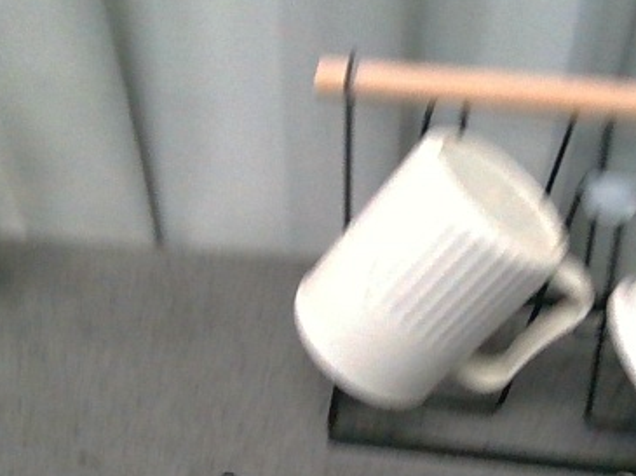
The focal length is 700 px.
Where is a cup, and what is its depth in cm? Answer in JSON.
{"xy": [462, 234], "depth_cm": 25.3}
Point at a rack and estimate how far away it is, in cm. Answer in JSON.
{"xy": [570, 412], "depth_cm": 37.9}
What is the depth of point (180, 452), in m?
0.364
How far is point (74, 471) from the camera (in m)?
0.354
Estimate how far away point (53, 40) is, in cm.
39.0
